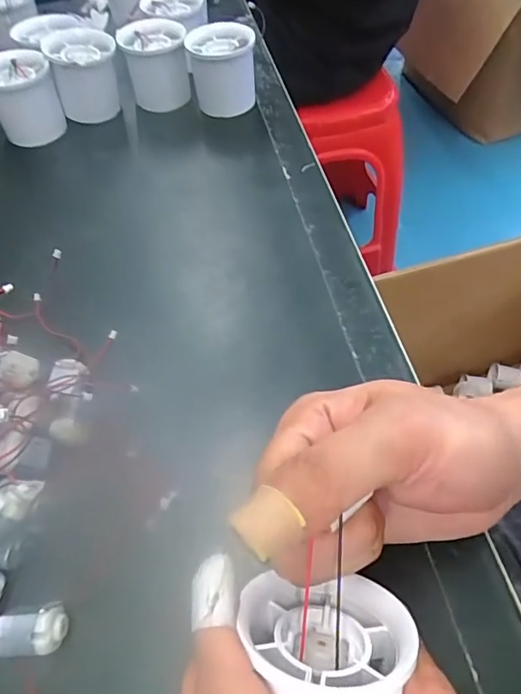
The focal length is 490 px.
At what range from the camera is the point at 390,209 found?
1110 mm

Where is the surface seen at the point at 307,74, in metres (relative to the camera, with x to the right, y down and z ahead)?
(0.085, -0.496, 0.896)

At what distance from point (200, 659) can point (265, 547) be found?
0.038 metres

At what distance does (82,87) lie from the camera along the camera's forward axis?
41.2 centimetres

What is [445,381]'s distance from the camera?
106.8 centimetres

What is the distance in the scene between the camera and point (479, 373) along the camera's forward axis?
3.533 feet

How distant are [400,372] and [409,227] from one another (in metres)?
1.656

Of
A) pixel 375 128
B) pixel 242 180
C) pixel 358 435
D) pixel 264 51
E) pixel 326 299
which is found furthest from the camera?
pixel 375 128

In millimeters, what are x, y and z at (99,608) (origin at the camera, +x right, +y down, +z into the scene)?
(-74, 120, 226)

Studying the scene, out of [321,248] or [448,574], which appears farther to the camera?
[321,248]

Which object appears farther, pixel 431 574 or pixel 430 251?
pixel 430 251

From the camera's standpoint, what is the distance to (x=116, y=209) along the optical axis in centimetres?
37.1

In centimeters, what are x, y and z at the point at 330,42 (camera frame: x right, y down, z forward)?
(11.9, -51.9, 83.8)

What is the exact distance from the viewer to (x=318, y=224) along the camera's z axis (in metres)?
0.341

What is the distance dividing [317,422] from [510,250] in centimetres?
70.6

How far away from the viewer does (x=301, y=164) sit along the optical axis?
1.242 ft

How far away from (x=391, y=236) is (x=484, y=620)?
1041 millimetres

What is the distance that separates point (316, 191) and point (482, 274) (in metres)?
0.512

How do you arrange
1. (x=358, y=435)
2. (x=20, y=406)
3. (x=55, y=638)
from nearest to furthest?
(x=358, y=435) < (x=55, y=638) < (x=20, y=406)

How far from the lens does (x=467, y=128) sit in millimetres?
1648

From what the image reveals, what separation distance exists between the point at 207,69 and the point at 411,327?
0.566 metres

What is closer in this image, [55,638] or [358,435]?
[358,435]

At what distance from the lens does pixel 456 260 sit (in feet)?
2.395
